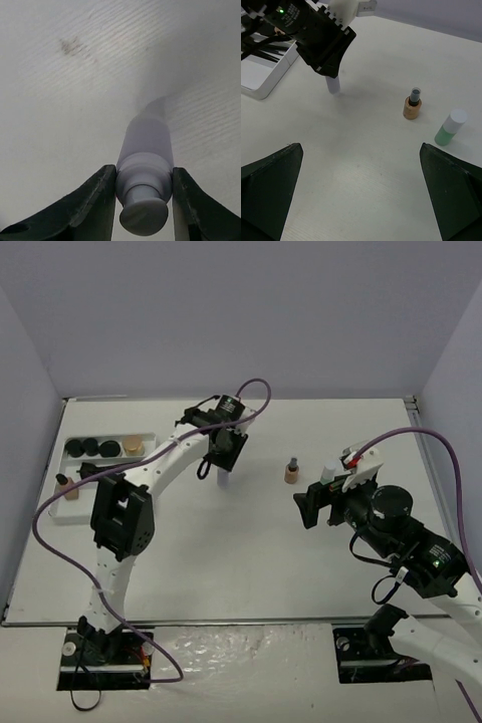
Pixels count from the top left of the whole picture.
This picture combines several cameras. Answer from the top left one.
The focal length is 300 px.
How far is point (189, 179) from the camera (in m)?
0.123
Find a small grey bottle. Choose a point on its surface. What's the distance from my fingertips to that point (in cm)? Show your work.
Where the fingertips would meet: pixel (144, 172), depth ~ 14.9 cm
Small grey bottle: pixel (144, 164), depth ~ 13.0 cm
Ahead = object depth - fingertip depth = 13.0 - 14.9 = -1.9 cm
Right of the fingertips ~ 0.1 cm
Down from the fingertips ~ -0.5 cm
Total distance = sqrt(ahead**2 + right**2 + down**2) = sqrt((-1.9)**2 + 0.1**2 + (-0.5)**2) = 2.0 cm
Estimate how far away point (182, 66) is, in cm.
21.5
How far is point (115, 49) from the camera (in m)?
0.214
